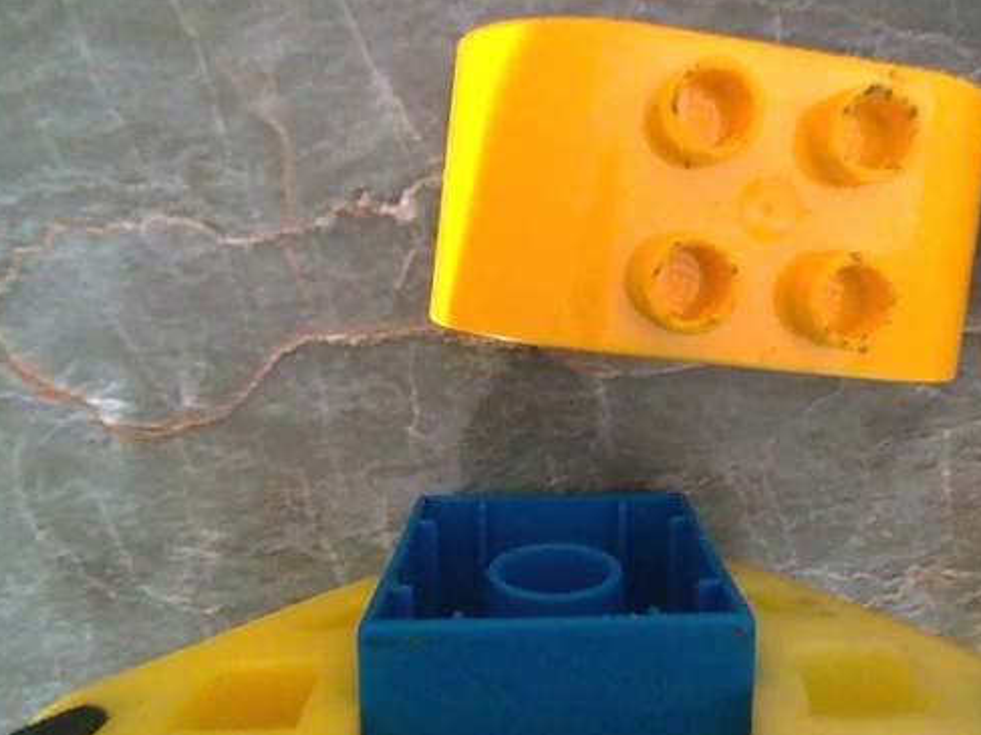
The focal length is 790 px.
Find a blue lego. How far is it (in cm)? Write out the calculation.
Location: (558, 641)
Edge pixels: (359, 645), (754, 645)
Apparent size = 754 - 359 = 395 px
Physical size ≈ 3.2 cm
Depth = focal length * physical size / apparent size = 790 * 3.2 / 395 = 6.4 cm
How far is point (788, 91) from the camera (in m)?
0.077
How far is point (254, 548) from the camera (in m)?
0.092
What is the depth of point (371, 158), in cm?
9.0
